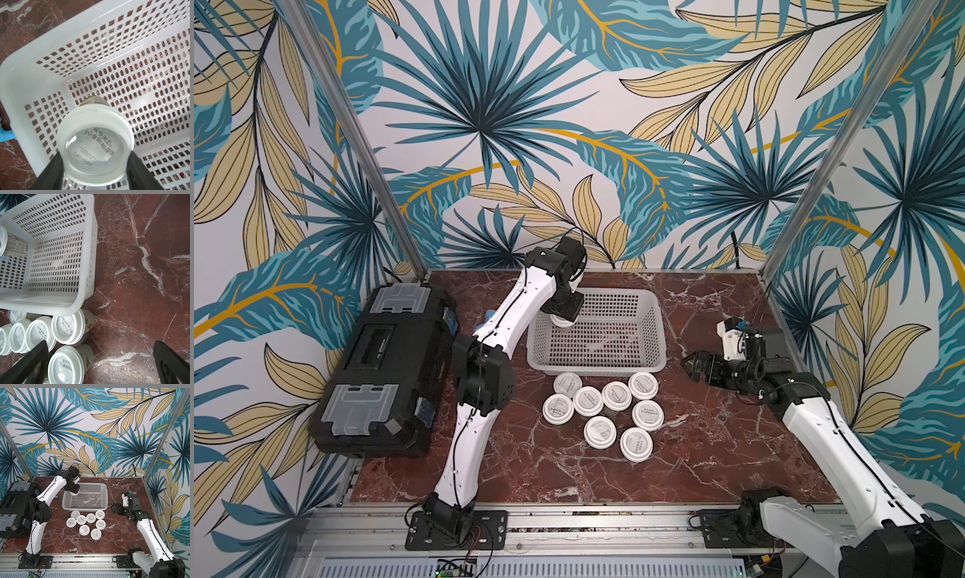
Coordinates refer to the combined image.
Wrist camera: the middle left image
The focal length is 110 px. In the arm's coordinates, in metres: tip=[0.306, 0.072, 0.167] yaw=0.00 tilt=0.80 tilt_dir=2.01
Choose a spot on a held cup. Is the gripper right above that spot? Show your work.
Held cup: pixel (12, 244)
Where the gripper would land: (131, 327)
Gap right in the picture ~ -0.282 m
Gap up in the picture ~ 0.191 m
Picture right, in the arm's axes = (cos(yaw), sin(yaw)) = (cos(0.00), sin(0.00)) = (1.000, 0.000)
Picture up, in the arm's axes = (-sin(yaw), cos(yaw)) = (0.000, 1.000)
Move = gap right * picture right + gap up * picture up = -0.282 * (1.000, 0.000) + 0.191 * (0.000, 1.000) = (-0.282, 0.191) m
Goal = tip + move = (0.306, 0.072) + (-0.282, 0.191) = (0.024, 0.263) m
Distance to move = sqrt((-0.282)**2 + 0.191**2) = 0.341 m
Lined up (within 0.02 m)? 0.341 >= 0.02, so no
